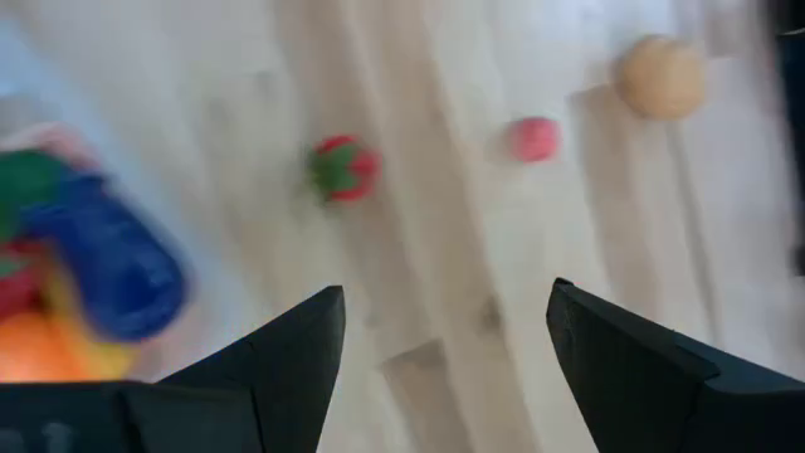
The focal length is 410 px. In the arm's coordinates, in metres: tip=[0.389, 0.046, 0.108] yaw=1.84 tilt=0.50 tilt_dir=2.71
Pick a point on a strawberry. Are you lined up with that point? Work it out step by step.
Strawberry: pixel (345, 165)
Where the gripper would land: (355, 273)
Gap right in the picture ≈ -0.011 m
Gap up in the picture ≈ 0.051 m
Picture right, in the arm's axes = (cos(yaw), sin(yaw)) = (cos(1.84), sin(1.84)) = (-0.266, 0.964)
Picture up, in the arm's axes = (-sin(yaw), cos(yaw)) = (-0.964, -0.266)
Move = gap right * picture right + gap up * picture up = -0.011 * (-0.266, 0.964) + 0.051 * (-0.964, -0.266) = (-0.046, -0.024) m
Goal = tip + move = (0.389, 0.046) + (-0.046, -0.024) = (0.343, 0.022) m
Length of the move = sqrt((-0.046)^2 + (-0.024)^2) = 0.052 m
Lined up (within 0.02 m)? 0.052 >= 0.02, so no
